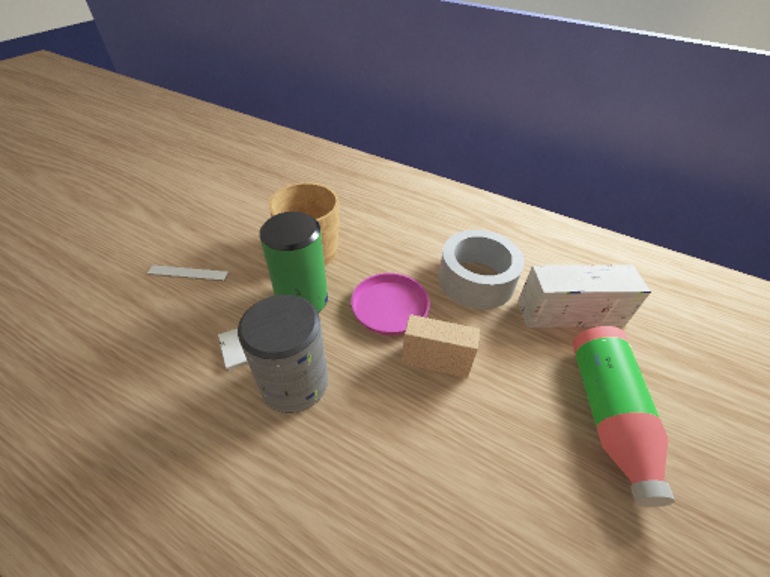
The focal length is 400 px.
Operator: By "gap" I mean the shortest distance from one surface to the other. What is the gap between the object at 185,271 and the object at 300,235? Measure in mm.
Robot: 82
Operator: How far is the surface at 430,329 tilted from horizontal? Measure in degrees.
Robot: 0
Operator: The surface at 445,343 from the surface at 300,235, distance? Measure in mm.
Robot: 192
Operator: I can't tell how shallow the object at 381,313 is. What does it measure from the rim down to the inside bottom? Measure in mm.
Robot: 12
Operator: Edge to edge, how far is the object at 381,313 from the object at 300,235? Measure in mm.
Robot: 32
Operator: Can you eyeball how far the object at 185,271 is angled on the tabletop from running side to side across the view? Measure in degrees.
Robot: 5
